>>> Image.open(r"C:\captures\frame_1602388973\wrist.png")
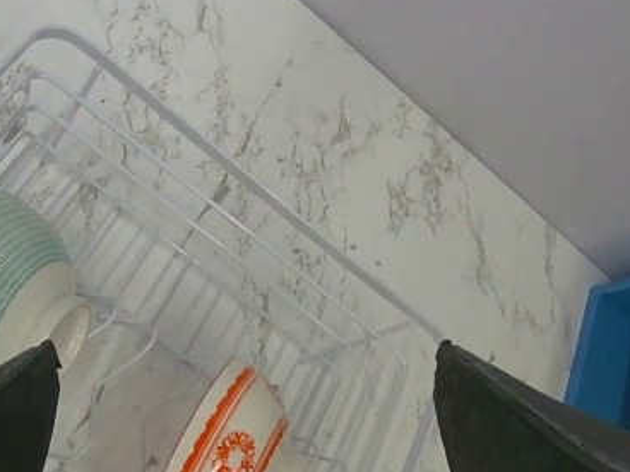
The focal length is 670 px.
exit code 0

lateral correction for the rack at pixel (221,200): left
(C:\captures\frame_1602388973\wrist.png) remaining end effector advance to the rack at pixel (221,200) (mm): 281
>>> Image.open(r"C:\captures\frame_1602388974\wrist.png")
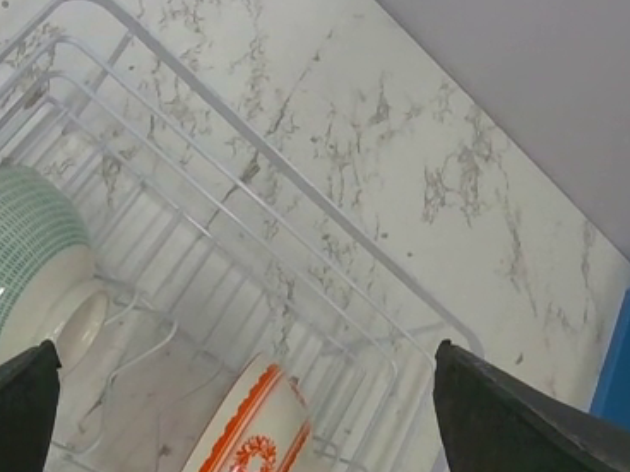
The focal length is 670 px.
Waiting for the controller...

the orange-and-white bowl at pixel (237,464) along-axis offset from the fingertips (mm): 45
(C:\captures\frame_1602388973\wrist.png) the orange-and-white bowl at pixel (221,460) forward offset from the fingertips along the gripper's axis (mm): 54
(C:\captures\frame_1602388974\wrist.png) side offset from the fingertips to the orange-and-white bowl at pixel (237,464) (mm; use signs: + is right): -4
